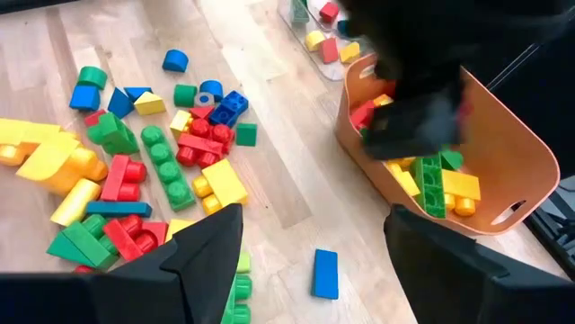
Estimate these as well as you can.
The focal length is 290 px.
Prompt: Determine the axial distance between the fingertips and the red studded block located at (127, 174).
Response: approximately 10.2in

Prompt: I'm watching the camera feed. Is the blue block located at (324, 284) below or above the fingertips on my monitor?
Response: below

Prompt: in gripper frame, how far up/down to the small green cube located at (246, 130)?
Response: down: 2.2in

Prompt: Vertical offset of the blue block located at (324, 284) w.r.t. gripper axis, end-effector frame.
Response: down: 8.3in

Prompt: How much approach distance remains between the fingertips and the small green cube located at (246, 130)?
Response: approximately 13.5in

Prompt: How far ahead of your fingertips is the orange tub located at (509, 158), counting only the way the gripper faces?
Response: approximately 11.6in

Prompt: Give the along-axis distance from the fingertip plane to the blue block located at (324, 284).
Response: approximately 7.4in

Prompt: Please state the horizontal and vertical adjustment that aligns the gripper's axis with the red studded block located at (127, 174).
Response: left: 8.9in; down: 3.6in

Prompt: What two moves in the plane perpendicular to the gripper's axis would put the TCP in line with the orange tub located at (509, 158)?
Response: right: 12.1in; down: 3.3in

